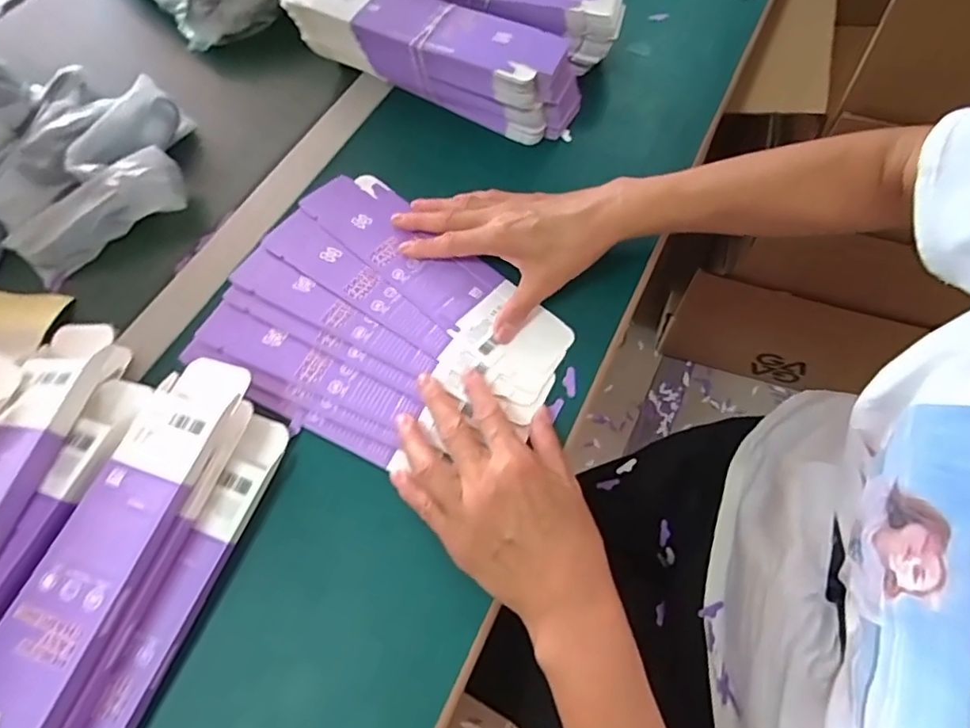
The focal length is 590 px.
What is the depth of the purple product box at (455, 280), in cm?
46.9
